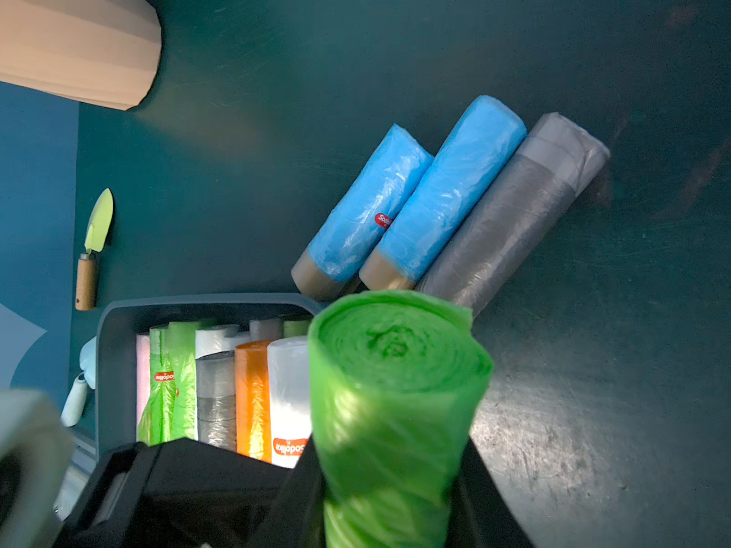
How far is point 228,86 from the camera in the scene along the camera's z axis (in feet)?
1.22

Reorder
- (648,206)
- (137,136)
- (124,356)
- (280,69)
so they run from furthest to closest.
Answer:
1. (137,136)
2. (124,356)
3. (280,69)
4. (648,206)

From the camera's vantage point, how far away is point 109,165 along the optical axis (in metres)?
0.51

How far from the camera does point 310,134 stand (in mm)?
314

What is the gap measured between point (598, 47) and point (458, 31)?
0.335 feet

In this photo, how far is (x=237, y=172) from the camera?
36.6cm

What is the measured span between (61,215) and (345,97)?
604 mm

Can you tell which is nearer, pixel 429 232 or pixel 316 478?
pixel 316 478

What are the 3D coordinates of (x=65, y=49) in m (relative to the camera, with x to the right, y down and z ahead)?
(-0.359, -0.251, 0.362)

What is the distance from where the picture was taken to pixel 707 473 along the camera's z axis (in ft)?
0.59

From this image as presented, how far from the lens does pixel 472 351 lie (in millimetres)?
72

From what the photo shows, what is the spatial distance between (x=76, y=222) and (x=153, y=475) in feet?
2.22

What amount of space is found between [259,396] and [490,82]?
28.9 centimetres

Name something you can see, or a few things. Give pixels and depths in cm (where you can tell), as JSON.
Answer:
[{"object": "mat", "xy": [550, 446], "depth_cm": 21.8}, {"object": "green roll", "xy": [396, 427]}]

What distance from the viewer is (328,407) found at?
69mm

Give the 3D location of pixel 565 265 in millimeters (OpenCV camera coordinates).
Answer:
(140, -6, 212)

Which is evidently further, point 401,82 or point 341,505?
point 401,82

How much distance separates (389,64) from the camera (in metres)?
0.27
